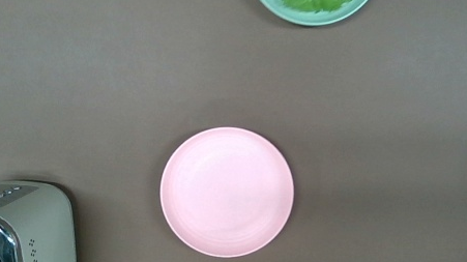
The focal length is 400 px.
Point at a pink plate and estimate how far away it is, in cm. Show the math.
Pixel: (227, 181)
Opposite edges: (161, 192), (293, 192)
Size in the image = 293 − 161 = 132 px
Actual size ≈ 19.9 cm
Distance = focal length × actual size ÷ size in the image = 400 × 19.9 ÷ 132 = 60.3 cm
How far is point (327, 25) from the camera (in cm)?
57.8
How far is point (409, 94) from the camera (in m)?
0.595
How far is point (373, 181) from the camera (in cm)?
61.7
